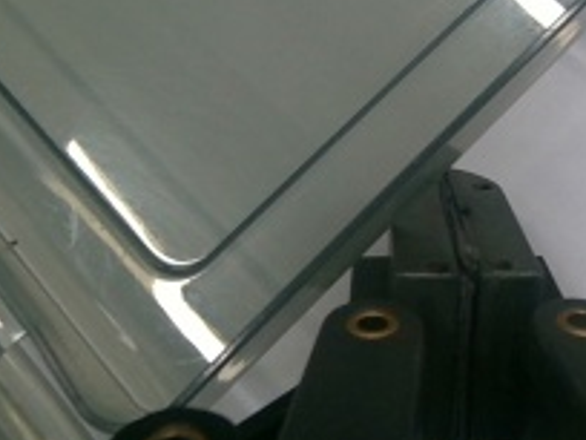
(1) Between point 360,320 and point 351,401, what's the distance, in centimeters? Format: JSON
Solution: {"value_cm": 1.4}
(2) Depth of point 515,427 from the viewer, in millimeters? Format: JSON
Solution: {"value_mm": 77}
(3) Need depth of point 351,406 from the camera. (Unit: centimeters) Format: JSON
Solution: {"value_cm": 6.0}
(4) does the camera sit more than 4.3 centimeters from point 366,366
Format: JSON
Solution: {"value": true}
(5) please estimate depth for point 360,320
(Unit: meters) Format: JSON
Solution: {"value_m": 0.074}
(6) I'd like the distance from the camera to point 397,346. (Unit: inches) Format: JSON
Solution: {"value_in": 2.7}
